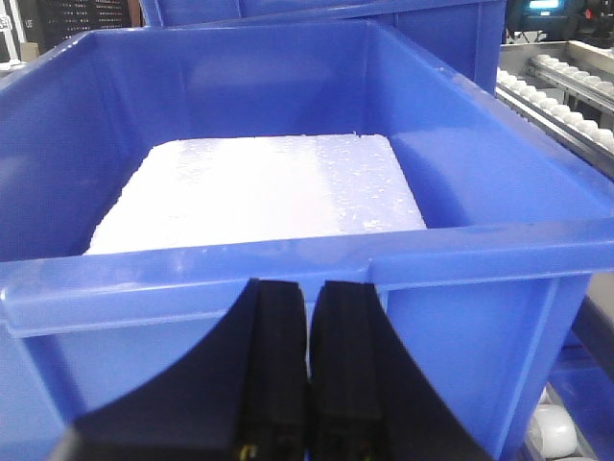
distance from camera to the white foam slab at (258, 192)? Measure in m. 0.403
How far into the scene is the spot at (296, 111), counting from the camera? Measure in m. 0.604
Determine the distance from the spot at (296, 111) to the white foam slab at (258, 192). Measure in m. 0.231
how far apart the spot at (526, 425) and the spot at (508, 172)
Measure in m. 0.134
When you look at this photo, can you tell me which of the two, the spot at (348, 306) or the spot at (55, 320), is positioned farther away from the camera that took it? spot at (55, 320)
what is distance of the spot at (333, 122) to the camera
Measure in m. 0.613
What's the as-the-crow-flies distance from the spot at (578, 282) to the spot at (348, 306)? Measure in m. 0.148
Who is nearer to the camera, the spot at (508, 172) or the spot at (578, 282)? spot at (578, 282)
